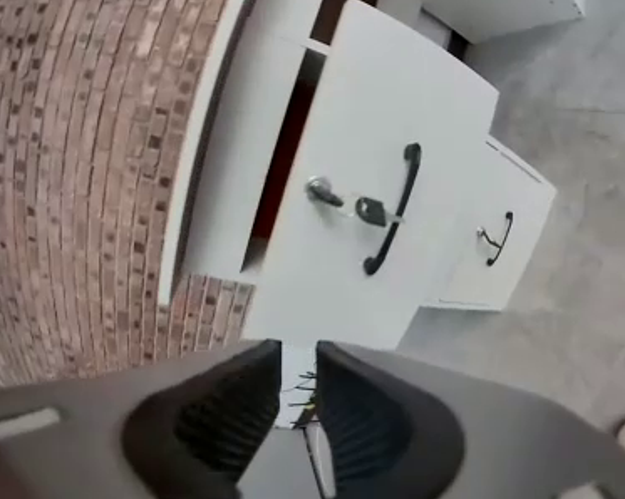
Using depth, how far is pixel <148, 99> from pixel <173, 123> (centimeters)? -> 11.8
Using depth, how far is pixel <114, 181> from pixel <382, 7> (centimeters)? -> 107.8
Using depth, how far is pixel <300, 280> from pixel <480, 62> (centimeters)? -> 106.4
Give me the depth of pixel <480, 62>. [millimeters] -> 706
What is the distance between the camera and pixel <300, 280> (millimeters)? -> 229
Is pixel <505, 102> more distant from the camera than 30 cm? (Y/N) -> Y
